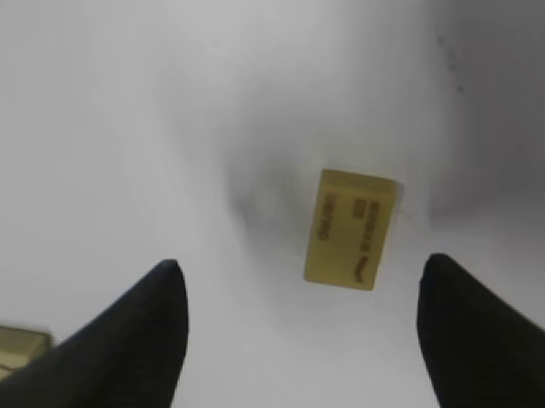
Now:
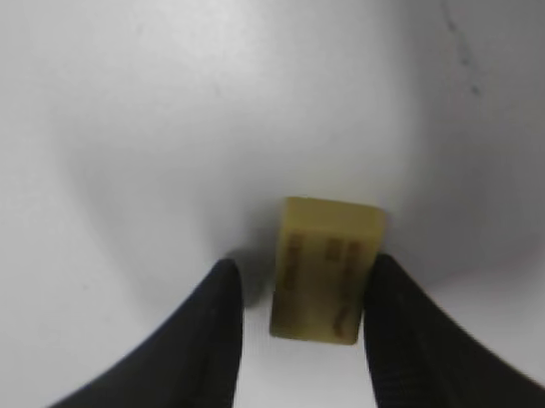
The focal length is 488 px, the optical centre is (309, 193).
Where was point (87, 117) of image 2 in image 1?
[162, 105]
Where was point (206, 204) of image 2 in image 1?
[246, 177]
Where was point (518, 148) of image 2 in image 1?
[490, 135]
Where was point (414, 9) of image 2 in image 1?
[408, 27]
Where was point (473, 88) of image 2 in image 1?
[453, 87]
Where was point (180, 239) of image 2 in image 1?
[225, 205]
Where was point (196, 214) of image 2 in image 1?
[238, 185]
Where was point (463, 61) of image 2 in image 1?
[445, 66]
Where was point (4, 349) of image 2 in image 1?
[77, 297]
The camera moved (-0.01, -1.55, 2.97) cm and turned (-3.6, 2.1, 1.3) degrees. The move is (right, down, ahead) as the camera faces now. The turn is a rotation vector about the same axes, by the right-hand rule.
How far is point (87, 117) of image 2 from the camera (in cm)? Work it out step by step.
In image 1: (162, 105)
Lens distortion: small
Without the rotation = (162, 105) rotated by (3.6, -2.1, -1.3) degrees = (138, 75)
Disparity in x = 138 - 87 = 51 px
Pixels from centre = 138 - 309 = -171 px
Depth = (focal length * move right - pixels from centre * move ahead) / disparity = (488 * (-0.01) - (-171) * 2.97) / 51 = (-4.88 - (-507.87)) / 51 = 502.99 / 51 = 9.9 cm
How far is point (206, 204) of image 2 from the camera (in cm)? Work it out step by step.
In image 1: (246, 177)
Lens distortion: small
Without the rotation = (246, 177) rotated by (3.6, -2.1, -1.3) degrees = (227, 148)
Disparity in y = 148 - 204 = -56 px
Pixels from centre = 148 - 193 = -45 px
Depth = (focal length * move down - pixels from centre * move ahead) / disparity = (488 * (-1.55) - (-45) * 2.97) / (-56) = (-756.4 - (-133.65)) / (-56) = -622.75 / (-56) = 11.1 cm
